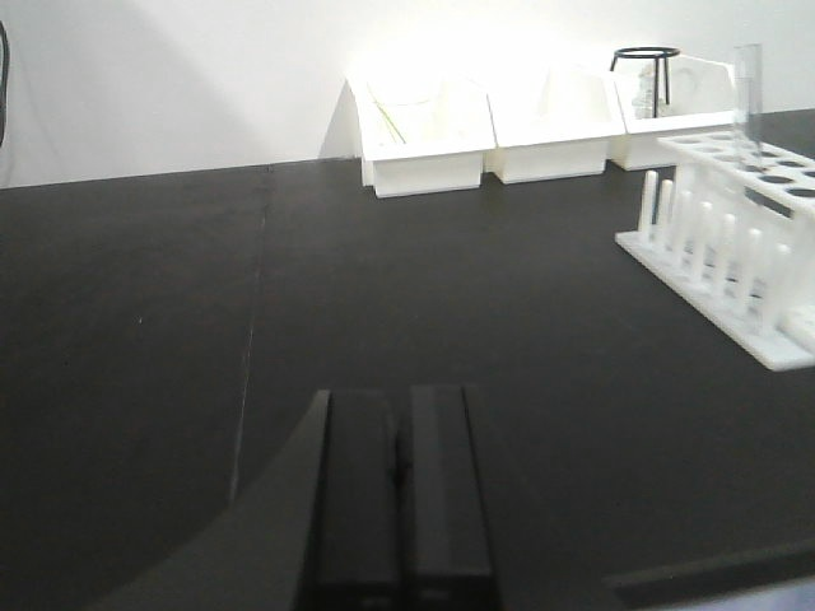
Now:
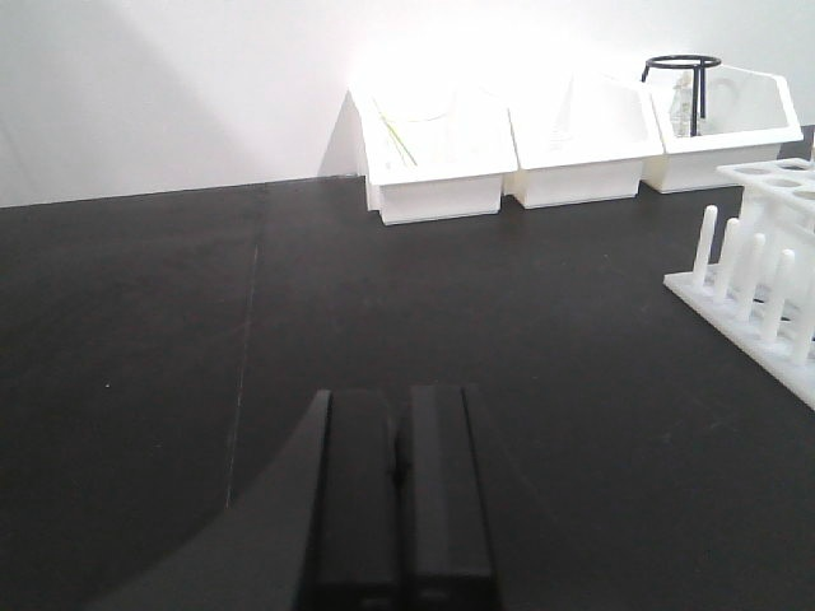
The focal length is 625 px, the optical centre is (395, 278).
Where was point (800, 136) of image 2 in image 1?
[745, 119]
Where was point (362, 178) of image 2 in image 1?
[358, 159]
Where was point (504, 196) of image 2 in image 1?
[486, 173]
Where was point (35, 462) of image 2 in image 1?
[87, 375]
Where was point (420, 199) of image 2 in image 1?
[410, 174]
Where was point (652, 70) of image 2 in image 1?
[619, 60]
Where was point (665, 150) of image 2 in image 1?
[626, 131]
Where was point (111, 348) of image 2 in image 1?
[142, 294]
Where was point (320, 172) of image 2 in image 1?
[320, 154]
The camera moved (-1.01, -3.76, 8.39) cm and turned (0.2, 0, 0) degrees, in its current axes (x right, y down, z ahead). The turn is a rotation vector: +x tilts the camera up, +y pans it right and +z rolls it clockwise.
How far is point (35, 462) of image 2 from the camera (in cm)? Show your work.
In image 1: (87, 375)
Lens distortion: small
Without the rotation = (87, 375) rotated by (-0.2, 0, 0) degrees = (87, 377)
Disparity in y = 377 - 462 = -85 px
Pixels from centre = 377 - 278 = 99 px
Depth = (focal length * move down - pixels from centre * move ahead) / disparity = (625 * (-3.76) - 99 * 8.39) / (-85) = (-2350 - 830.61) / (-85) = -3180.61 / (-85) = 37.4 cm
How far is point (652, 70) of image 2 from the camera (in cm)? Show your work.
In image 1: (619, 60)
Lens distortion: small
Without the rotation = (619, 60) rotated by (-0.2, 0, 0) degrees = (619, 62)
Disparity in x = 619 - 652 = -33 px
Pixels from centre = 619 - 395 = 224 px
Depth = (focal length * move right - pixels from centre * move ahead) / disparity = (625 * (-1.01) - 224 * 8.39) / (-33) = (-631.25 - 1879.36) / (-33) = -2510.61 / (-33) = 76.1 cm
